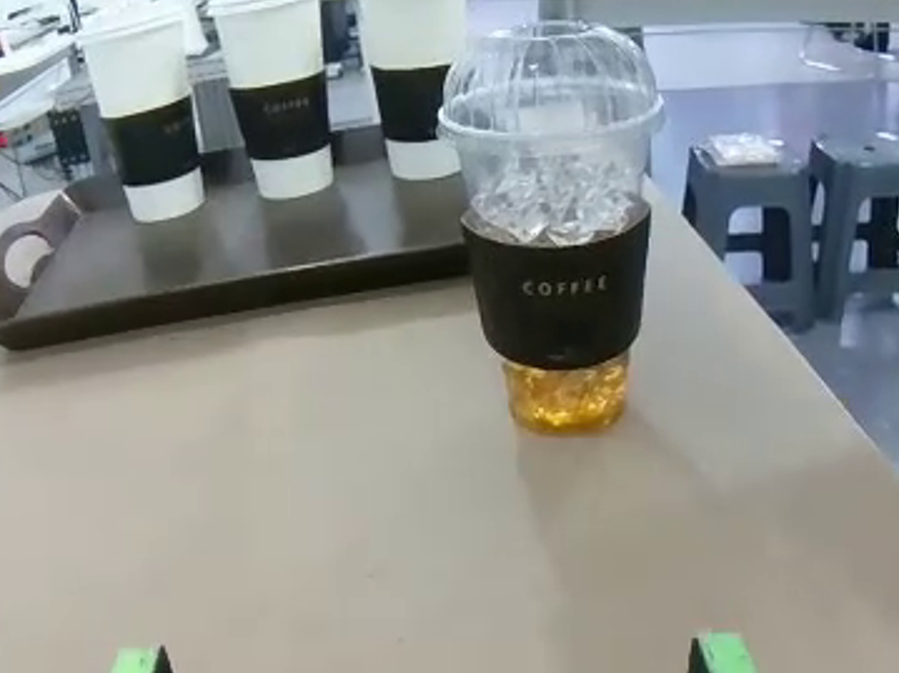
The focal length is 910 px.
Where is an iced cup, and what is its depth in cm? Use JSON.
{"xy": [554, 106], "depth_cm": 33.3}
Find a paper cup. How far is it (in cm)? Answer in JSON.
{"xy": [269, 21], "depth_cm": 60.5}
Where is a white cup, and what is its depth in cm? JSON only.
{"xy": [414, 18], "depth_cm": 62.1}
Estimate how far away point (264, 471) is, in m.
0.41
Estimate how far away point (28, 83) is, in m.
2.32
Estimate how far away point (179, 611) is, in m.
0.33
